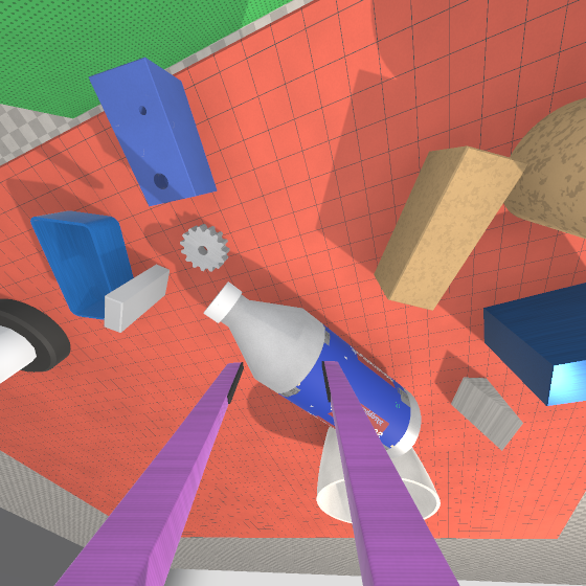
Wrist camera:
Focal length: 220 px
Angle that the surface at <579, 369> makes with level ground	0 degrees
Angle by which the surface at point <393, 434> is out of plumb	66 degrees
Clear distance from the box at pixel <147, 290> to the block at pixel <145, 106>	6.2 cm
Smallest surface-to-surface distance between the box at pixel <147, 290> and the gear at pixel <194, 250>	2.7 cm
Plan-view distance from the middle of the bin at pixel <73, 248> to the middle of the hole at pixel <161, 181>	11.7 cm
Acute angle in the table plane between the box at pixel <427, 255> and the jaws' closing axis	75 degrees
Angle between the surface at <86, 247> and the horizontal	0 degrees
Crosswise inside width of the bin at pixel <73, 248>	4.2 cm
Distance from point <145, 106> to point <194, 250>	8.9 cm
